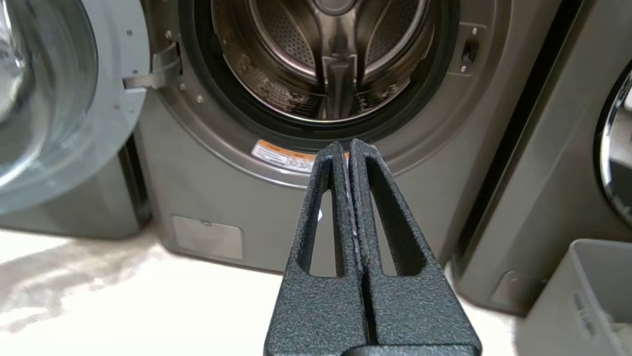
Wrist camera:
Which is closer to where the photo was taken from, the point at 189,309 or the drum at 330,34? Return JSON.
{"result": "point at 189,309"}

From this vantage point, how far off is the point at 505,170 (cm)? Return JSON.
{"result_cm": 76.5}

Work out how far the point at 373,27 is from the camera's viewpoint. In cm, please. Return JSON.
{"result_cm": 114.4}

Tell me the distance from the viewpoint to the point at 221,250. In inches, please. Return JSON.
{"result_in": 37.9}

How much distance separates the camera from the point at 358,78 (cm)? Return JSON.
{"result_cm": 121.1}

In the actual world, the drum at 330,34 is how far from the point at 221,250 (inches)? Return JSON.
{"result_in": 26.3}

